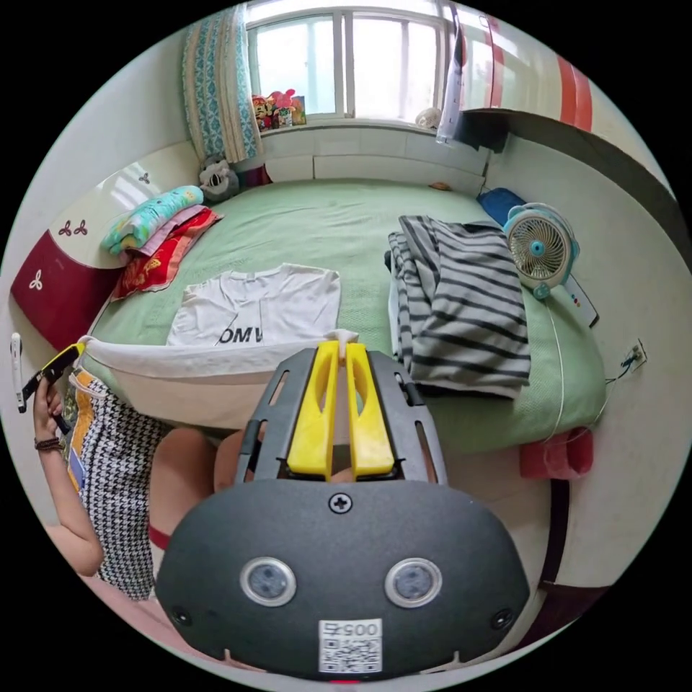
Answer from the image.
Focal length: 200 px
Depth to pixel (200, 230), please.
Options: 73.5cm | 138.3cm
=> 73.5cm
distance from camera to pixel (429, 377)?
Options: 24.4cm | 11.6cm
=> 24.4cm
How far is pixel (360, 507) to pixel (238, 214)?
Options: 131.7cm | 208.6cm
=> 131.7cm
